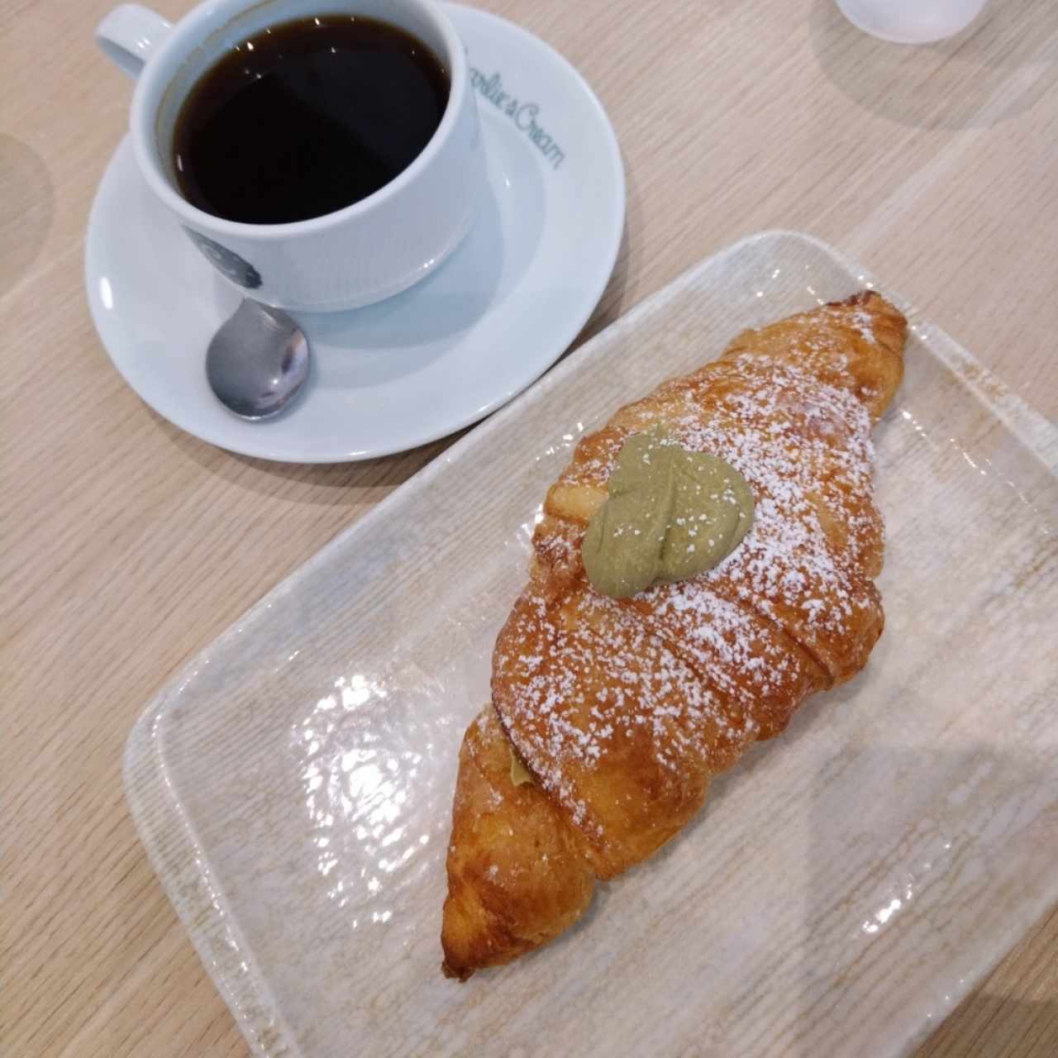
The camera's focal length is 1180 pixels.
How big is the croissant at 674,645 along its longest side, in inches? approx. 7.0 inches
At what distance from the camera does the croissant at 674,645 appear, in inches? approx. 10.2 inches
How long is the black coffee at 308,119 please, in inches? approx. 2.9 inches
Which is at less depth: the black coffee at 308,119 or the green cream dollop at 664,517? the green cream dollop
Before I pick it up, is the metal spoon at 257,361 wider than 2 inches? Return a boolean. false
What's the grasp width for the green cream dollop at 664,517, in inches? approx. 1.5 inches
